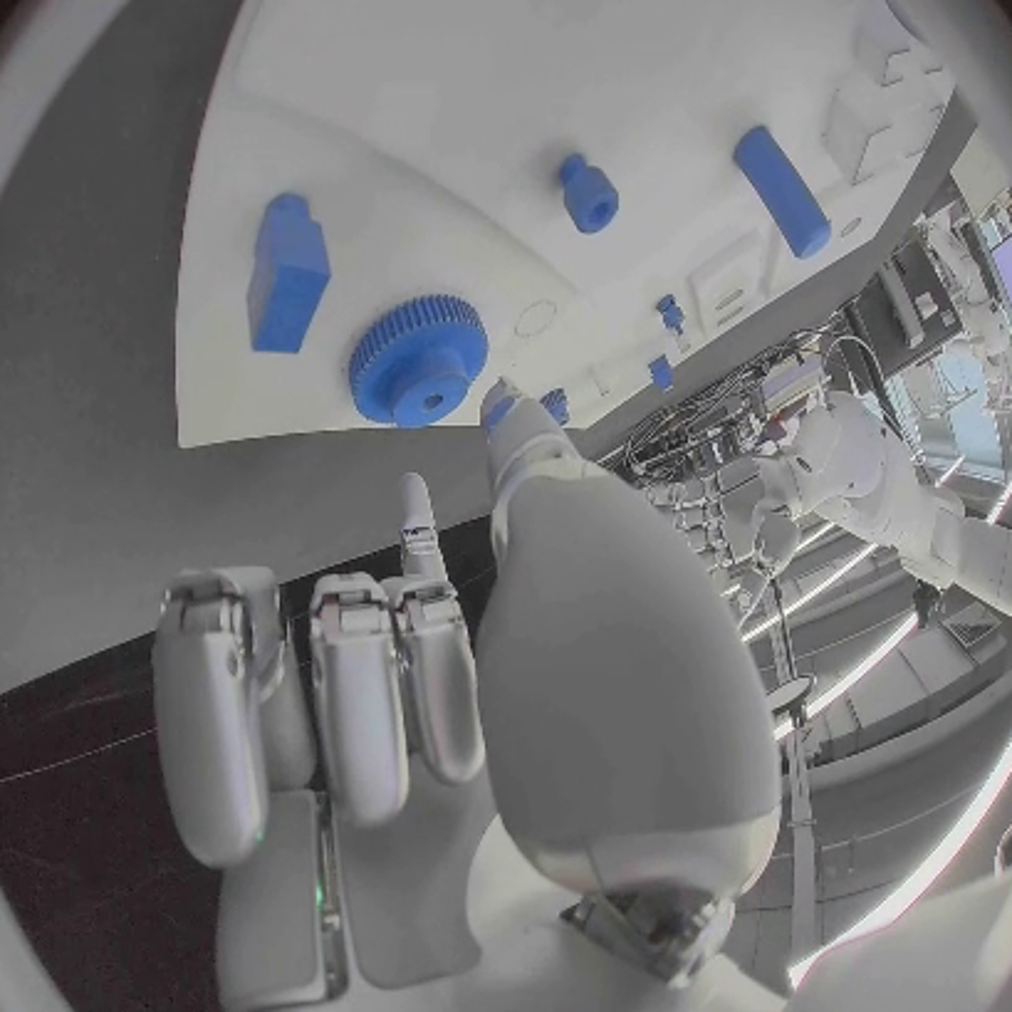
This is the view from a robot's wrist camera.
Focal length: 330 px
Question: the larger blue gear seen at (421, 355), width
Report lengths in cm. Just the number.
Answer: 5.4

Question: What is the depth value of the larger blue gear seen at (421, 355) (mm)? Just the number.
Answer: 116

